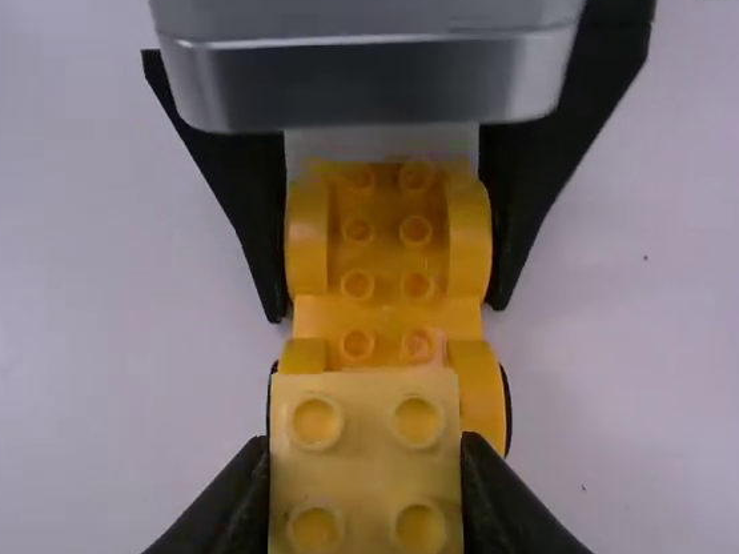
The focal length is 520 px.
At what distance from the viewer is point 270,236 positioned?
136mm

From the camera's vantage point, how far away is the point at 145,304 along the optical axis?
0.16m

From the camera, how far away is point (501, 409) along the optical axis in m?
0.12

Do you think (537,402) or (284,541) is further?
(537,402)

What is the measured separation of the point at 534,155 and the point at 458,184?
29 mm

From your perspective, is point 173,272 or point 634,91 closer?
point 173,272

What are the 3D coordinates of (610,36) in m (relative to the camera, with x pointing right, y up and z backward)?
(0.048, 0.048, -0.103)

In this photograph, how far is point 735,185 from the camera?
179 millimetres

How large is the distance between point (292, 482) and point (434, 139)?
13.1cm

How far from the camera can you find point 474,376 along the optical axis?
12.7cm

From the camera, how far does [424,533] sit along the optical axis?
0.09 meters

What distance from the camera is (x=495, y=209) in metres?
0.14

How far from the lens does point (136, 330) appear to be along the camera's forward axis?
6.35 inches

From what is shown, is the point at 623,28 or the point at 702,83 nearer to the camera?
the point at 623,28

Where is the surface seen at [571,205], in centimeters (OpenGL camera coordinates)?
(6.8, 2.4, -17.6)

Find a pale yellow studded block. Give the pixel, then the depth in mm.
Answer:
[364, 481], 88 mm

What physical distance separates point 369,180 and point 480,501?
0.322 feet

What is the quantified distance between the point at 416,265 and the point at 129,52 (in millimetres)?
142
